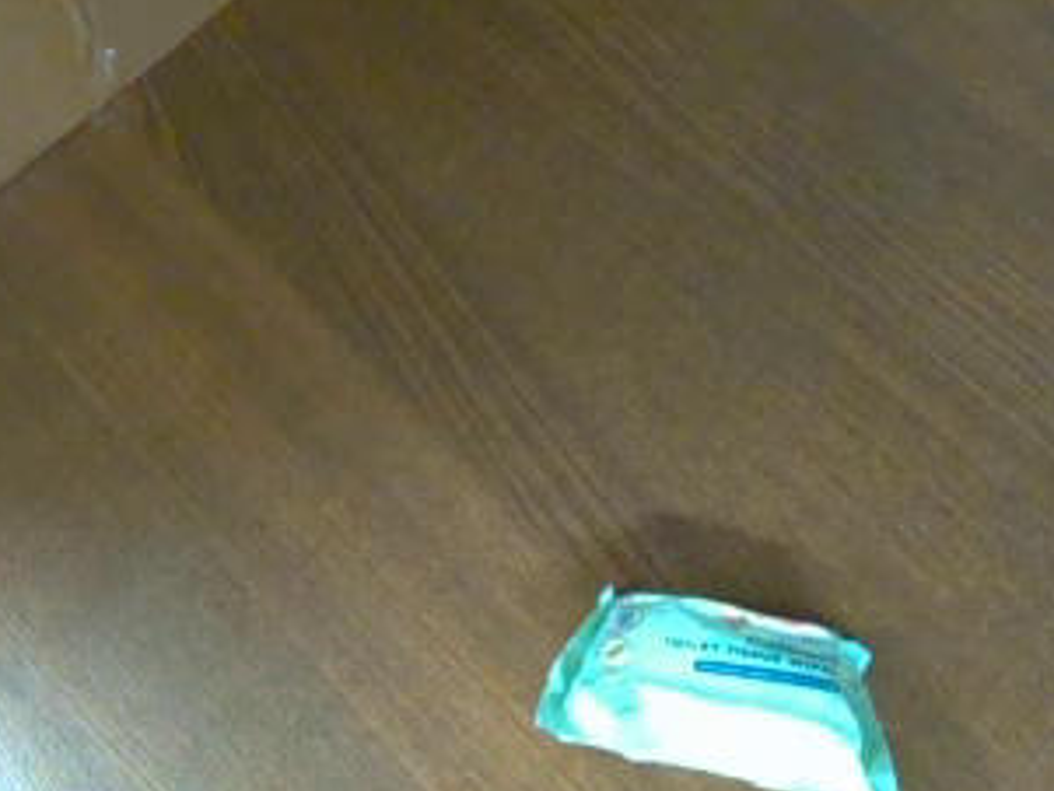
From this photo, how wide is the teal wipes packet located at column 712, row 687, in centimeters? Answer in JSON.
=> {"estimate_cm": 5.9}
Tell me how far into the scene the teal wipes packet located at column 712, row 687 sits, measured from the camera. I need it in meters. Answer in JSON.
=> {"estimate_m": 0.390}
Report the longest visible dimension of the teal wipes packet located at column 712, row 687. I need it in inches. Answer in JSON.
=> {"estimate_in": 4.4}
